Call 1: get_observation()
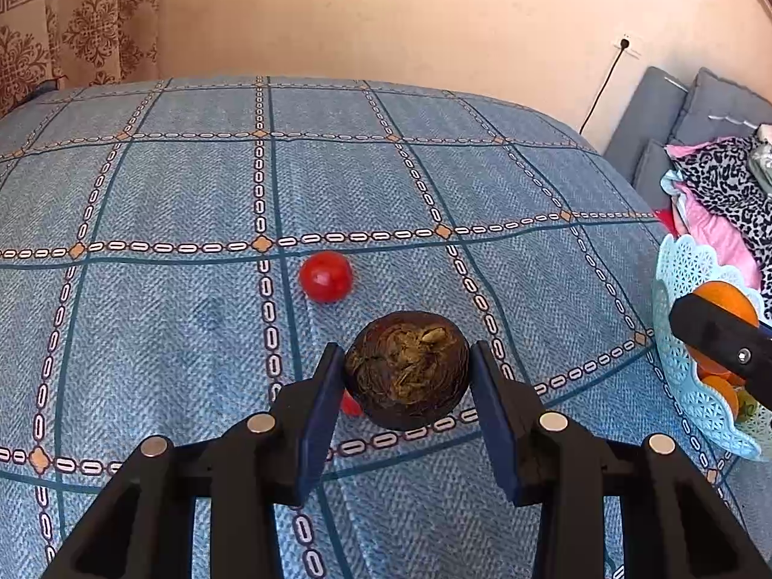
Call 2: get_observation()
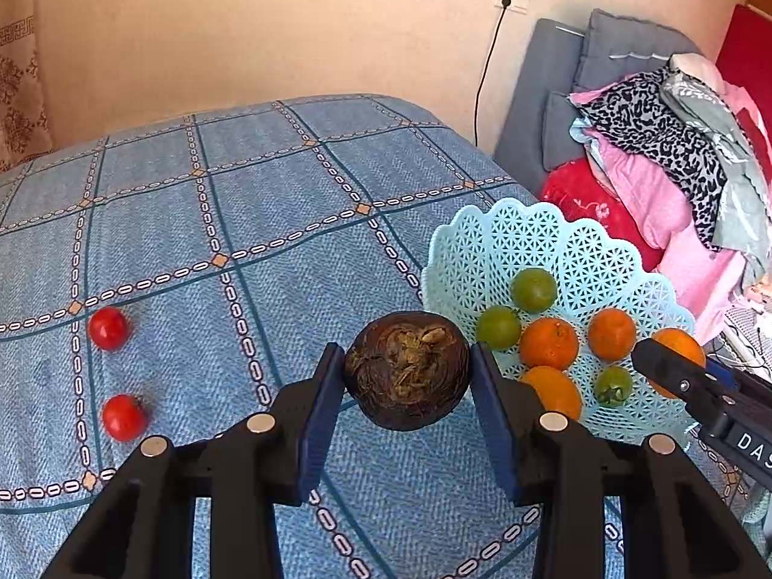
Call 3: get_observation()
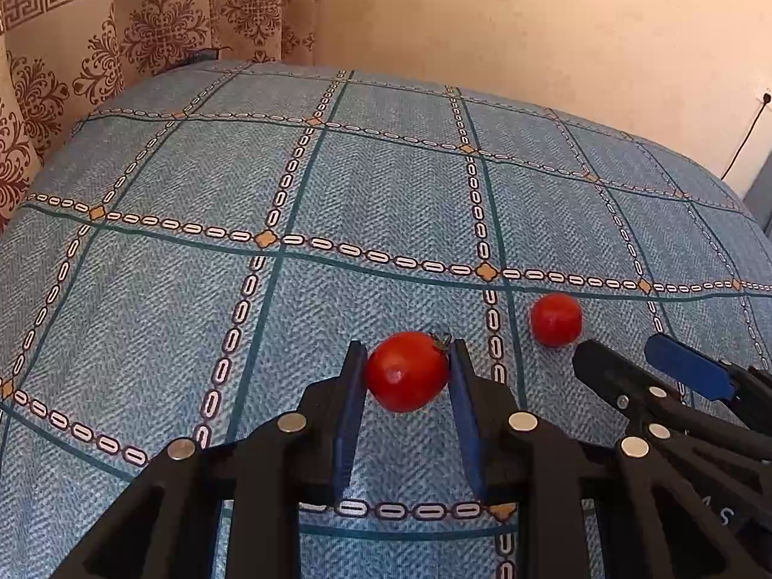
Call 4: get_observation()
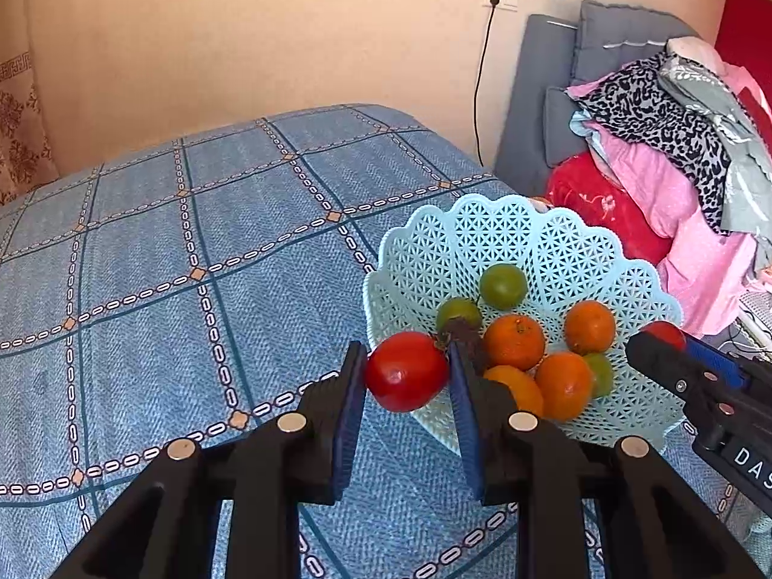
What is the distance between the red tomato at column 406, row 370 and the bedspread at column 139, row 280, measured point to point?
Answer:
25.9 centimeters
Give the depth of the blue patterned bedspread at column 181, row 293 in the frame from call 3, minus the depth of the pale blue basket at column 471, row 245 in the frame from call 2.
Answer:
-9.9 centimeters
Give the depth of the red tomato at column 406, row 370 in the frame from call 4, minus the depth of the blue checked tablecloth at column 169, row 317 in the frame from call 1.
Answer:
-5.6 centimeters
